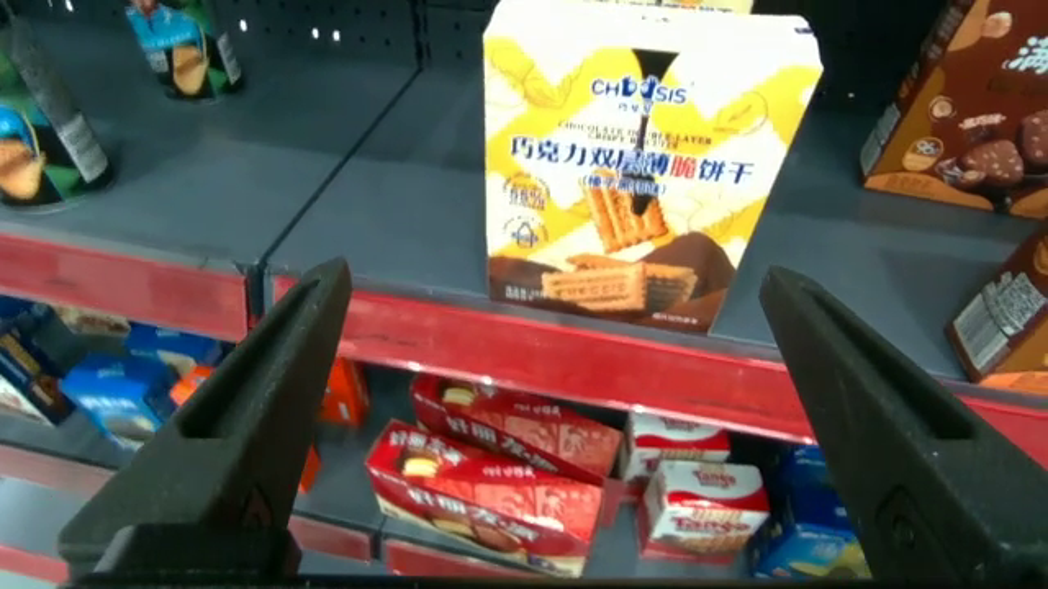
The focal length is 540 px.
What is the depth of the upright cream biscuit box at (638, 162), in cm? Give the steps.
True size ≈ 11.0 cm
Edge pixels: (485, 146), (776, 177)
Apparent size = √((776 - 485)² + (177 - 146)²) = 293 px
Distance from the camera = focal length · true size / apparent size = 540 · 11.0 / 293 = 20.3 cm
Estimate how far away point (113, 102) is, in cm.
43.4
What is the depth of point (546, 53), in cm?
18.0
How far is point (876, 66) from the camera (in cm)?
41.2
